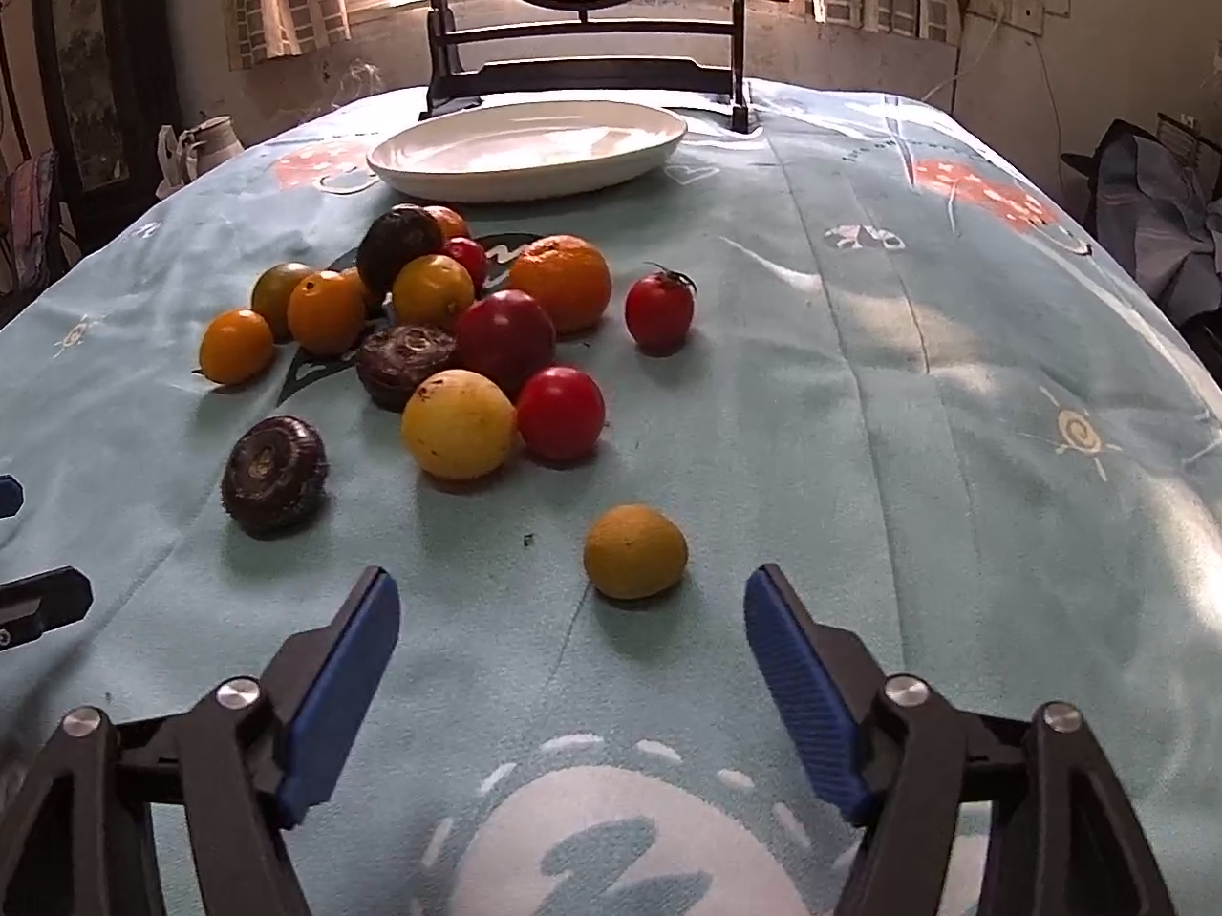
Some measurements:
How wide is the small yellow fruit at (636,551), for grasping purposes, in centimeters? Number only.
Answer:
2.7
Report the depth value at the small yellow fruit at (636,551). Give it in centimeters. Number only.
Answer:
14.6
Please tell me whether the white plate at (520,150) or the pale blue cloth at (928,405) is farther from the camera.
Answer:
white plate
